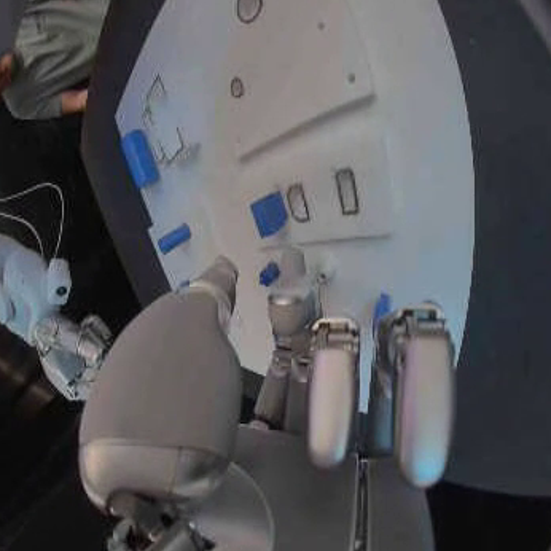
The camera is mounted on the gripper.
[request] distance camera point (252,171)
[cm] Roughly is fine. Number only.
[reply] 17
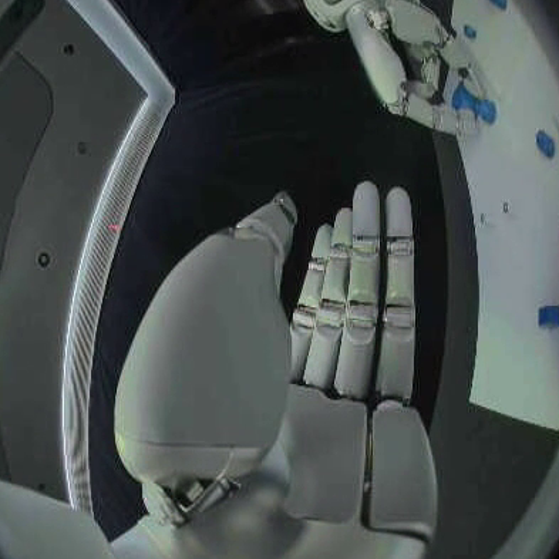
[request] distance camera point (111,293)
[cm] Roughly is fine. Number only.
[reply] 77
